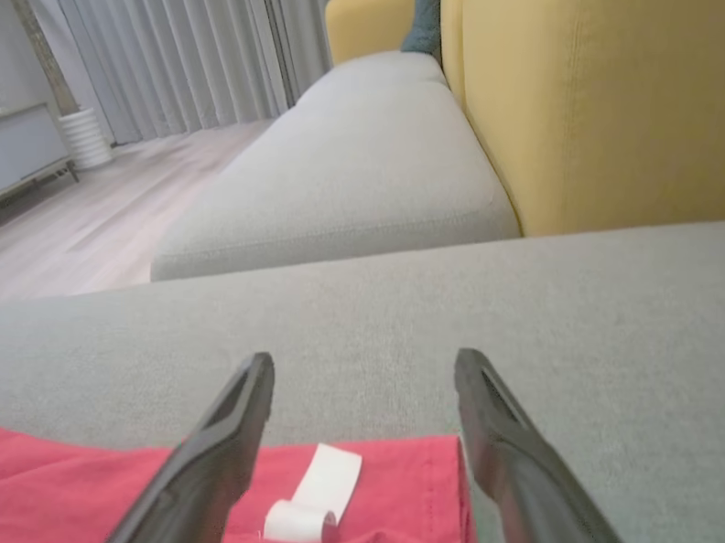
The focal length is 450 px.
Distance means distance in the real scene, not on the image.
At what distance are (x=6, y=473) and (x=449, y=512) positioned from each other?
0.835 feet

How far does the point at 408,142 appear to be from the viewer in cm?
86.9

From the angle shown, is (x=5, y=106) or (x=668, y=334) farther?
(x=5, y=106)

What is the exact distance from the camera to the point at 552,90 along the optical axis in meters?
0.516

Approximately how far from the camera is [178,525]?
2.42 inches

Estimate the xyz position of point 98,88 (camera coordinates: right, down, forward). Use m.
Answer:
(-2.162, -1.497, 3.817)

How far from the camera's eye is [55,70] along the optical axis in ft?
10.259

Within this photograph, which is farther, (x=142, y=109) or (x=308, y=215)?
(x=142, y=109)

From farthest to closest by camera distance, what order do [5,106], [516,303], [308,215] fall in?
[5,106] > [308,215] > [516,303]

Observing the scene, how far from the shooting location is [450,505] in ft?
0.620

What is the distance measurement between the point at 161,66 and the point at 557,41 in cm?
392.1

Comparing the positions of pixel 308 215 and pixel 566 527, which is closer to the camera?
pixel 566 527

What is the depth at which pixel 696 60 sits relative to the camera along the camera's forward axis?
1.462 feet

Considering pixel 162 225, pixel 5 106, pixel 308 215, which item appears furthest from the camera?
pixel 5 106

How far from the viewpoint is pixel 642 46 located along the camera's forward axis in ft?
1.476

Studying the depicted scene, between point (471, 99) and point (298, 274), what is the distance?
89.7cm

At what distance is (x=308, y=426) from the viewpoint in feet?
0.833

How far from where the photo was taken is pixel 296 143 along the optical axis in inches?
38.73

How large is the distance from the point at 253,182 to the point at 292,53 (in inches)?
126.12

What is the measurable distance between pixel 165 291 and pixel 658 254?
464 millimetres

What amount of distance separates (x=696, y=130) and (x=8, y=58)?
385.3cm

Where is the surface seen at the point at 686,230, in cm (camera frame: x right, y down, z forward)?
(29.5, -3.7, 41.5)

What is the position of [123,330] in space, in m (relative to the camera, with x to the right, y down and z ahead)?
(-0.218, 0.054, 0.403)
